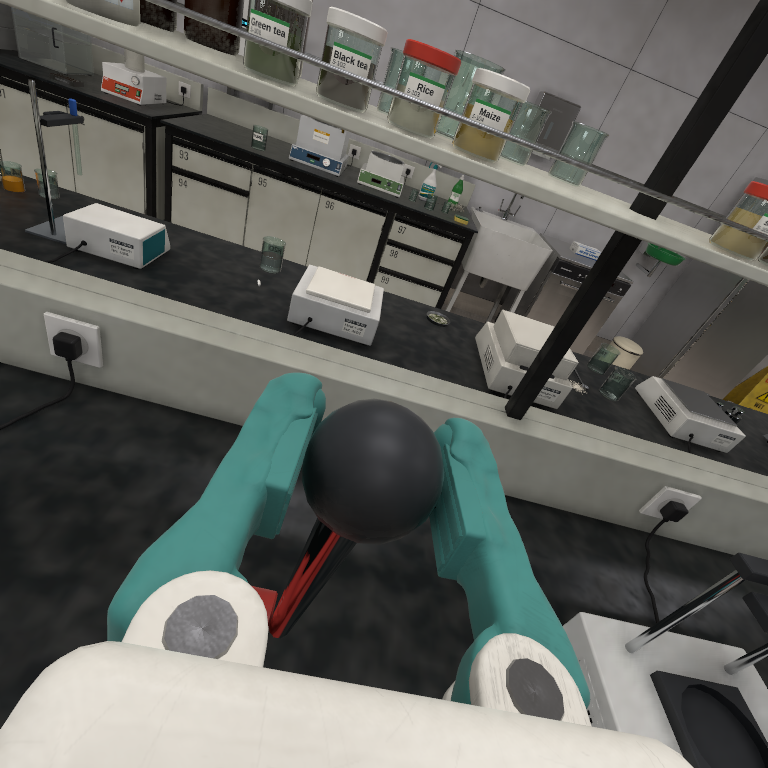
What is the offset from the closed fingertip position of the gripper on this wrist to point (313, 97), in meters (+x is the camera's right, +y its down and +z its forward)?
(-0.072, -0.317, 0.321)

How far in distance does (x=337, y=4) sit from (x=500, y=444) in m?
3.282

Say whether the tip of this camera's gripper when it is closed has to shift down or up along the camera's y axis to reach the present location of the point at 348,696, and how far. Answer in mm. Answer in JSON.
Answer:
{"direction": "down", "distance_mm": 18}

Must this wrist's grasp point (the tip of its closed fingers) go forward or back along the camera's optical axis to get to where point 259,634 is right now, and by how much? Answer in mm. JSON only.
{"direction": "back", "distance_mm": 64}

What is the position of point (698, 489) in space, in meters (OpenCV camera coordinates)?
(0.630, 0.211, 0.839)

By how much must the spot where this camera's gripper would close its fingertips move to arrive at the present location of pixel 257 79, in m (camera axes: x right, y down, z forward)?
(-0.123, -0.316, 0.294)

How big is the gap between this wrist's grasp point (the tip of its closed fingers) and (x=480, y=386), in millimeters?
1117

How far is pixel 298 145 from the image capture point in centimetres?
270.6

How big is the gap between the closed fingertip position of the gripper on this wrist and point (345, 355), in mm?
682

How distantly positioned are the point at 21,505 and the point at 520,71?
140.89 inches

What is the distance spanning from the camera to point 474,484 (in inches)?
4.04

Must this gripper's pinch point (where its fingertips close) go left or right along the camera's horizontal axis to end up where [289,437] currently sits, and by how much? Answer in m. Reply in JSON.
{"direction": "left", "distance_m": 0.019}

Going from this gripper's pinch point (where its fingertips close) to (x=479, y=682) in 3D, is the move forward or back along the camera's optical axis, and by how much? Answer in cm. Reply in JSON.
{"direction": "back", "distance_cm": 5.9}

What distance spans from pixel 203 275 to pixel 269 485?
1.281m

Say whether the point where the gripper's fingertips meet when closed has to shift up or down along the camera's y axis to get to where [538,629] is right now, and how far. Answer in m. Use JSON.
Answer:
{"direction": "down", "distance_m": 0.031}

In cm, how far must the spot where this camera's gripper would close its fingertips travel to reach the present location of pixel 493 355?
114.6

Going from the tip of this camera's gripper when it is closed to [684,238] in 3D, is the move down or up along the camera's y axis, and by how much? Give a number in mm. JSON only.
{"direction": "up", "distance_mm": 184}

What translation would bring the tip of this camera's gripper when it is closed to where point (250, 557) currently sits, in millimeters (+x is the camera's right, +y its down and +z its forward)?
(-192, 240, 490)

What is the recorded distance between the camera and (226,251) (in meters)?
1.384

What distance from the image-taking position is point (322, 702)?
41 millimetres
